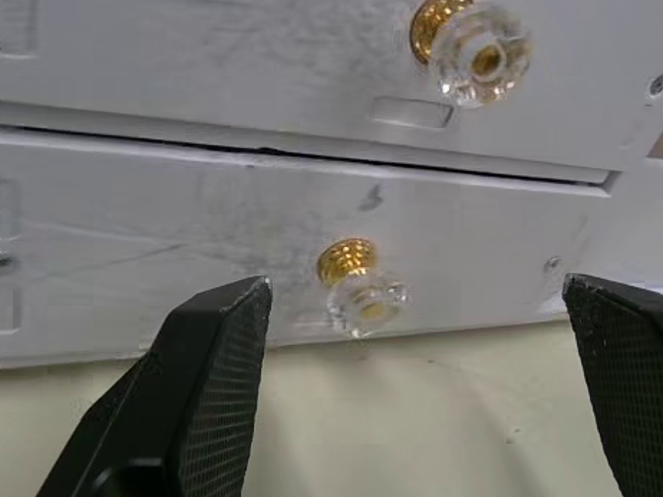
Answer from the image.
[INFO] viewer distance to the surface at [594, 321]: 0.086 metres
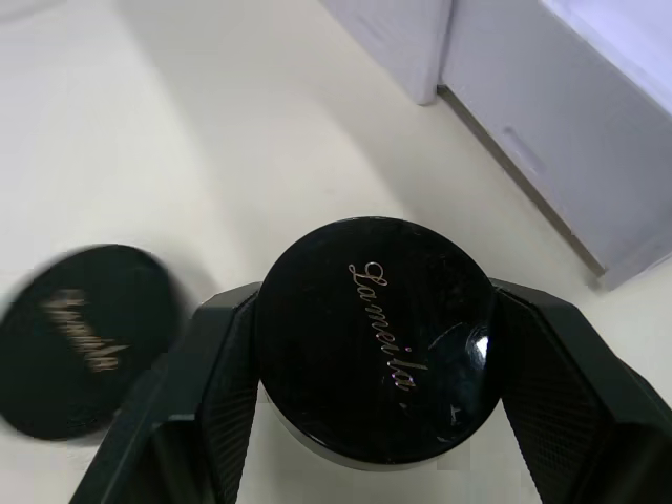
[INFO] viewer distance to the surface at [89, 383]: 0.099 metres
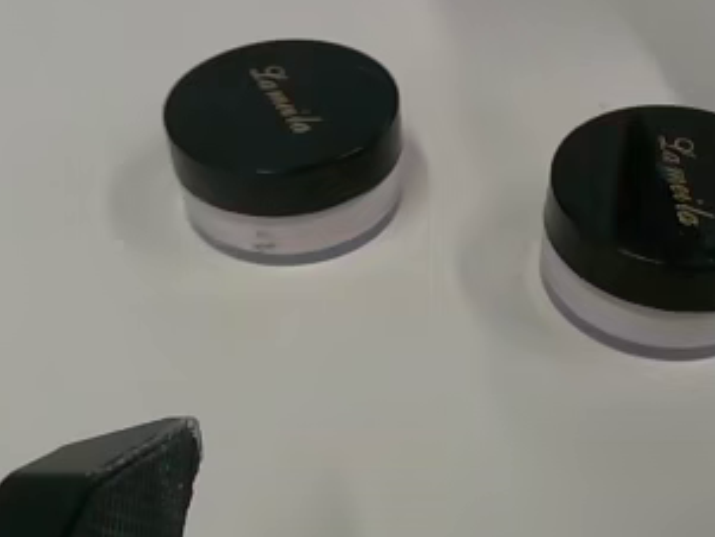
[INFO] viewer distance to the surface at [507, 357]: 0.192 metres
